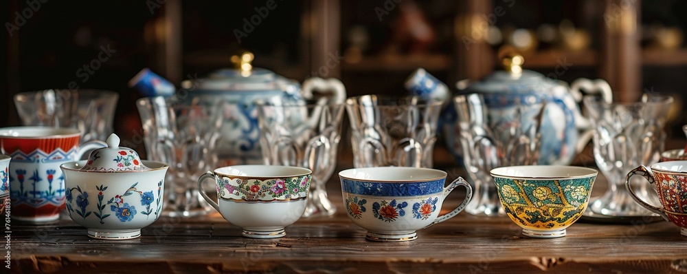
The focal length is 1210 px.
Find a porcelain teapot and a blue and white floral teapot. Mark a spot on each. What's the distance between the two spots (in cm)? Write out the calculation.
Porcelain teapot: at (244, 100), depth ≈ 131.3 cm
Blue and white floral teapot: at (536, 91), depth ≈ 133.6 cm
Difference in the image plane ≈ 32.0 cm
Depth difference = 133.6 - 131.3 = 2.3 cm
Straight-line distance = √(difference in the image plane² + depth difference²) = √(32.0² + 2.3²) = 32.1 cm
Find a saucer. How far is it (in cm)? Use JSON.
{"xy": [617, 219], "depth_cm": 113.1}
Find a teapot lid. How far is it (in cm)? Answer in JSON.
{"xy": [240, 78], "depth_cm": 134.0}
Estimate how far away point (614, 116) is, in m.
1.172
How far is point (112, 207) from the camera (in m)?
1.046
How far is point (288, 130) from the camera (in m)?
1.194
